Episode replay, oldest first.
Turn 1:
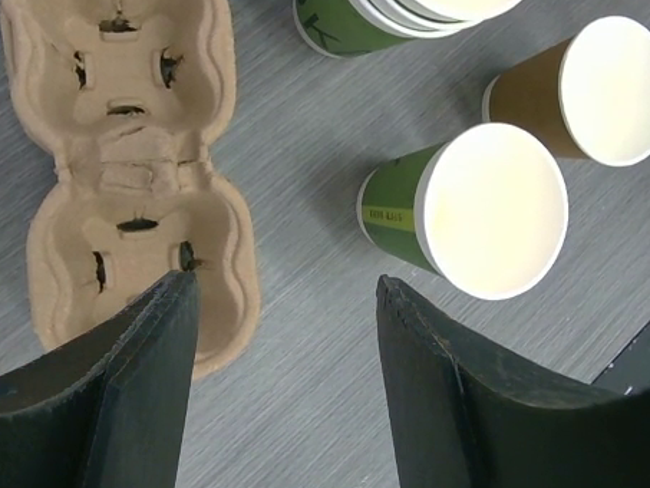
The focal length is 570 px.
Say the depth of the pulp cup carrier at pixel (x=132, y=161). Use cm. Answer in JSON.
{"result_cm": 24.8}
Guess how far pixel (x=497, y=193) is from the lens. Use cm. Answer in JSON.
{"result_cm": 28.8}
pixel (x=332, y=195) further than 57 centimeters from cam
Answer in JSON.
{"result": false}
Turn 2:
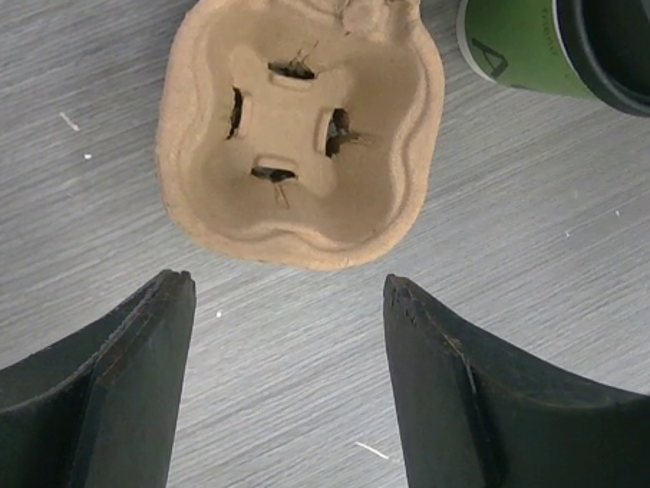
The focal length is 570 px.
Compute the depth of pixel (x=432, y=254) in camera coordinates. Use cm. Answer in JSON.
{"result_cm": 31.5}
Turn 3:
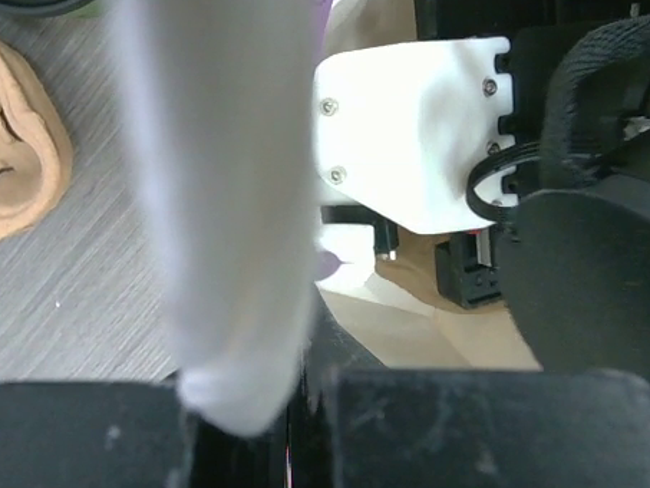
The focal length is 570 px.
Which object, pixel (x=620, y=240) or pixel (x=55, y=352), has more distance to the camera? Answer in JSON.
{"result": "pixel (x=55, y=352)"}
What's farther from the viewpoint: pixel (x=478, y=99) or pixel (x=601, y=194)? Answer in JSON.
{"result": "pixel (x=478, y=99)"}
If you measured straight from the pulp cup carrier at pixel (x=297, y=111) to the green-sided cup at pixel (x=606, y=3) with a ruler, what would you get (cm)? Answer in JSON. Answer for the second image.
{"result_cm": 12.3}
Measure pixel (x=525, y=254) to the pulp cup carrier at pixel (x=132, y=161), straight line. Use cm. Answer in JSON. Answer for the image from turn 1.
{"result_cm": 20.1}
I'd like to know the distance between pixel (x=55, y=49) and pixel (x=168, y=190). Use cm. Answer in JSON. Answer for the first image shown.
{"result_cm": 8.7}
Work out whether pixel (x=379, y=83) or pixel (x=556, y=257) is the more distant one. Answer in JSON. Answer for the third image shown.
{"result": "pixel (x=379, y=83)"}
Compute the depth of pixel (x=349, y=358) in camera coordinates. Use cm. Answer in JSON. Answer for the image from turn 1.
{"result_cm": 38.7}
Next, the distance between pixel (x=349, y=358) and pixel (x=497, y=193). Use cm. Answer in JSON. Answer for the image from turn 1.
{"result_cm": 15.9}
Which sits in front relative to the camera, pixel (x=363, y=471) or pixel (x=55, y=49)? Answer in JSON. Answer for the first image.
{"result": "pixel (x=55, y=49)"}
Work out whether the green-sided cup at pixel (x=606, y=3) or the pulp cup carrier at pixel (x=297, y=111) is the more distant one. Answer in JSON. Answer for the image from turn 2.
{"result": "pulp cup carrier"}
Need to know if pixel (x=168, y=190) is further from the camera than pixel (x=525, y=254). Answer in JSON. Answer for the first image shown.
{"result": false}
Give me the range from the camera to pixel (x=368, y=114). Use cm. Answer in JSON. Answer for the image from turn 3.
{"result_cm": 15.4}
